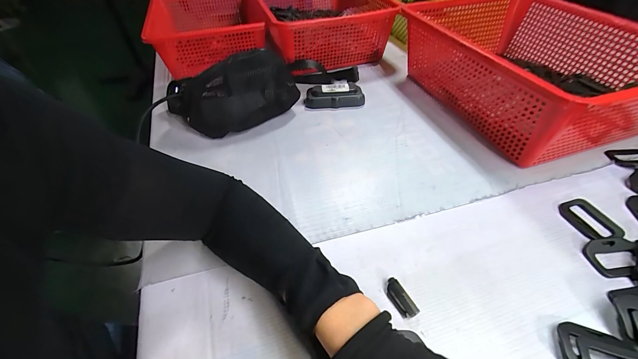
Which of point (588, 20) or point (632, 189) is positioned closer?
point (632, 189)

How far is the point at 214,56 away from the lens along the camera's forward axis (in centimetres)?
59.4

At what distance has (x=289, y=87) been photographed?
487 mm

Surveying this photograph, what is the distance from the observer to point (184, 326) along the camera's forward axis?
27.6cm

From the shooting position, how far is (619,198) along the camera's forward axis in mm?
382

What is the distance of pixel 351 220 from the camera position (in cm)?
35.7

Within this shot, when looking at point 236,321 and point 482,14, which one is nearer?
point 236,321

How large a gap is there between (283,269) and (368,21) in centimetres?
53.1

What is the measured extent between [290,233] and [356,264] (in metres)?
0.087

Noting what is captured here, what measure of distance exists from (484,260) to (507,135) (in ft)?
0.663

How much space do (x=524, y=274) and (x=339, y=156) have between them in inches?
10.55

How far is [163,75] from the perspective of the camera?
629mm

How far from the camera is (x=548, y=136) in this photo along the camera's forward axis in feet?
1.195

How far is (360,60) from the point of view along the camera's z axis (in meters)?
0.664

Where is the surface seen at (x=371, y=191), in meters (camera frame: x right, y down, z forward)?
(0.070, 0.017, 0.387)

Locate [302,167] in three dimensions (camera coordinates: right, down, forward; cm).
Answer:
(-2.5, -1.8, 43.0)

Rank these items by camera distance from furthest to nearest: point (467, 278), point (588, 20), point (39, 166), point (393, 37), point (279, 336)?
1. point (393, 37)
2. point (588, 20)
3. point (467, 278)
4. point (279, 336)
5. point (39, 166)

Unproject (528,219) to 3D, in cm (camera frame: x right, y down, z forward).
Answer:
(25.7, 4.9, 35.7)

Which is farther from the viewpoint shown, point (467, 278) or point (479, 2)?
point (479, 2)

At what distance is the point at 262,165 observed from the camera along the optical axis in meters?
0.427

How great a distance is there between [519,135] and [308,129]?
1.017 ft

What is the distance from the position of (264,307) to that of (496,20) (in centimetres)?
76.4

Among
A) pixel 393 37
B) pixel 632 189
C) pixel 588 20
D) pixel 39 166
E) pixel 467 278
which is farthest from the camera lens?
pixel 393 37
